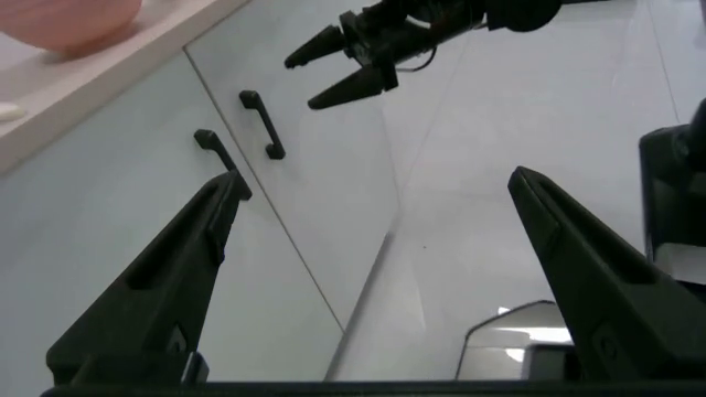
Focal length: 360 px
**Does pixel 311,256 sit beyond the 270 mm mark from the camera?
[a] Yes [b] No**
a

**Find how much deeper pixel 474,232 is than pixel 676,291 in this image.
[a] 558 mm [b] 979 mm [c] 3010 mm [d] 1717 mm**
b

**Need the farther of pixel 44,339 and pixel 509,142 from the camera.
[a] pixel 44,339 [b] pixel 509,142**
b

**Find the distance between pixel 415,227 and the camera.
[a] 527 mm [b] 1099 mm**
b

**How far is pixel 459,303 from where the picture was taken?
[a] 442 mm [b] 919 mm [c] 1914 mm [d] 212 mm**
b

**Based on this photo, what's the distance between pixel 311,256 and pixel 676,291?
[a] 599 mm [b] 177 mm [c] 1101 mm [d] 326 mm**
a

